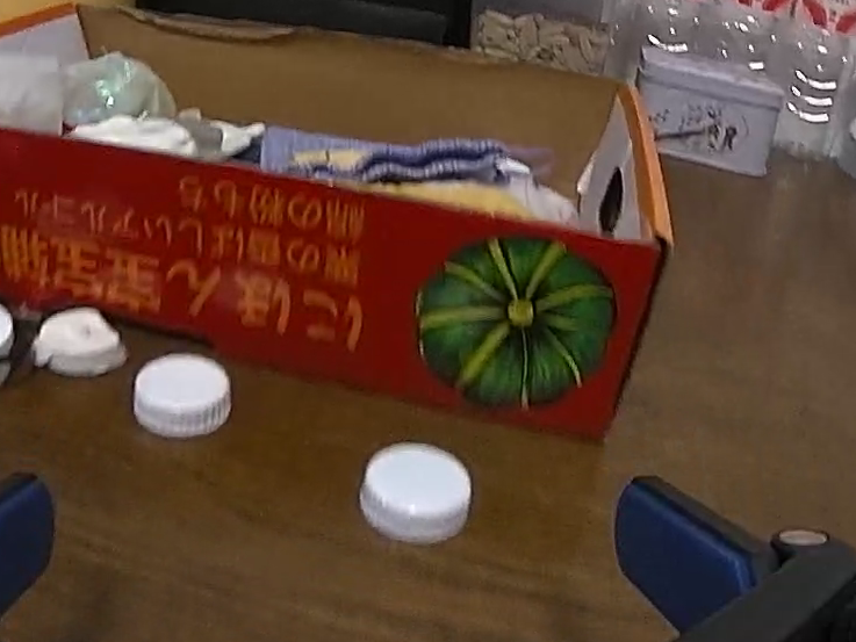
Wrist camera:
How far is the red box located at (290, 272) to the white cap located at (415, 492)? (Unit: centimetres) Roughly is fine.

roughly 8 cm

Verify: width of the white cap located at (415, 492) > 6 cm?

no

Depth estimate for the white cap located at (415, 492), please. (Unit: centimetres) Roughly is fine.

roughly 22 cm

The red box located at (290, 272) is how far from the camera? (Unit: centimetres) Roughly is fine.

roughly 26 cm

